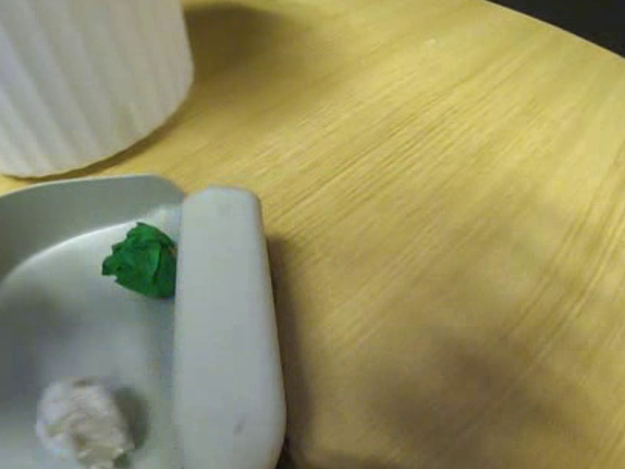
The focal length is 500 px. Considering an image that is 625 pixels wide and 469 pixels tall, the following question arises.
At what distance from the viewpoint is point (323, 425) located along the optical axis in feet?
0.582

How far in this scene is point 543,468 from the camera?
0.535 feet

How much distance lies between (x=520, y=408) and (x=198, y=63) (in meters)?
0.320

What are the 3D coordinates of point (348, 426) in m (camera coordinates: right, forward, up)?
(0.017, 0.177, -0.083)

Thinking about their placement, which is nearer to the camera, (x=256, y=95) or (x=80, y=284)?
(x=80, y=284)

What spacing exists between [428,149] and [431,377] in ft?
0.468

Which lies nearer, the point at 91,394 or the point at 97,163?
the point at 91,394

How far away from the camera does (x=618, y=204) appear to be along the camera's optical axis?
248 millimetres

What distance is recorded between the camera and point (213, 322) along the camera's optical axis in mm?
142

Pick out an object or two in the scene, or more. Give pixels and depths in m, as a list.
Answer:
- green wad (143, 259): 0.194 m
- white wad (88, 423): 0.158 m

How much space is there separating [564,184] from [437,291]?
0.375 feet

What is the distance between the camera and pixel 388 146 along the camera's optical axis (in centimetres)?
27.0

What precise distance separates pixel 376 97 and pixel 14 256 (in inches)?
9.41

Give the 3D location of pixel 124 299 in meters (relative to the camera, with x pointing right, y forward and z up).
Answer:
(-0.085, 0.209, -0.033)

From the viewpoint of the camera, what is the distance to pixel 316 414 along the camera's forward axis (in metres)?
0.180

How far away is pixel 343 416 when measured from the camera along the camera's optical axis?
18.0 centimetres

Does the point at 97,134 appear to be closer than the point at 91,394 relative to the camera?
No

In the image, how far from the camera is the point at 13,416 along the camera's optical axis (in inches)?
6.61
